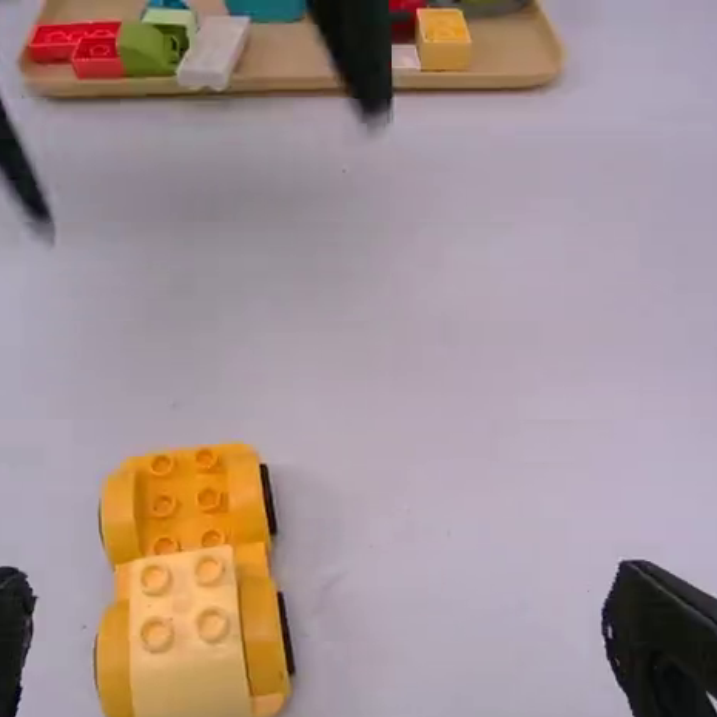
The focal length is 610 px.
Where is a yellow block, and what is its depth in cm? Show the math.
Position in the image: (444, 40)
Edge pixels: (417, 40), (471, 40)
Apparent size = 471 - 417 = 54 px
Actual size ≈ 3.6 cm
Depth = focal length · actual size / apparent size = 610 · 3.6 / 54 = 40.7 cm
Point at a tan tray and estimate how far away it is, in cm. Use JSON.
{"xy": [518, 63], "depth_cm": 42.6}
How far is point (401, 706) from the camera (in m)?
0.196
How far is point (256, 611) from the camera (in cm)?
18.2
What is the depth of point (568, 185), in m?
0.352
